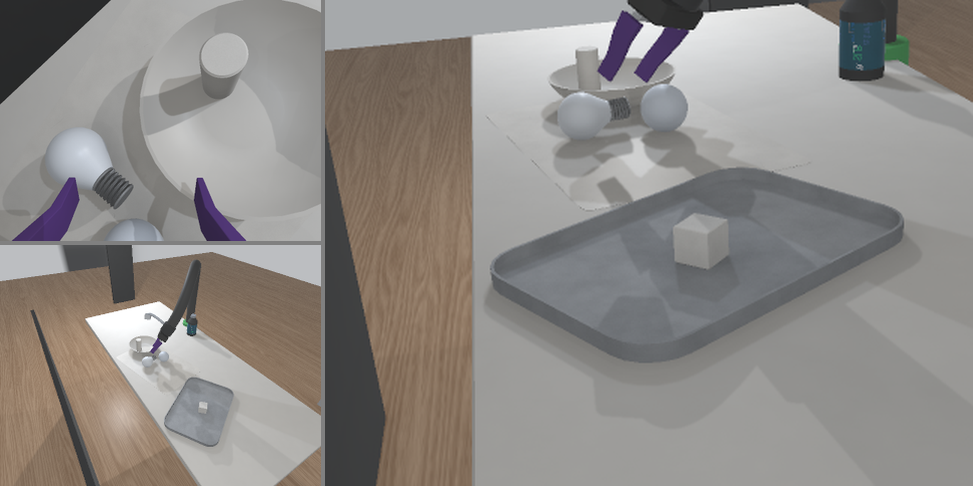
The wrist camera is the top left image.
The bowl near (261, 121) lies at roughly 18.7 cm from the camera.
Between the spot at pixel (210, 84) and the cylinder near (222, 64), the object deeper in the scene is the spot at pixel (210, 84).
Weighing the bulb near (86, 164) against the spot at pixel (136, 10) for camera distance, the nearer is the bulb near (86, 164).
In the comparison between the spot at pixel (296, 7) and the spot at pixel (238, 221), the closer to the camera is the spot at pixel (296, 7).
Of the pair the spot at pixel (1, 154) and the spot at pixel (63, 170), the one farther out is the spot at pixel (1, 154).
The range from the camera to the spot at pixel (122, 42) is 23.0 cm.
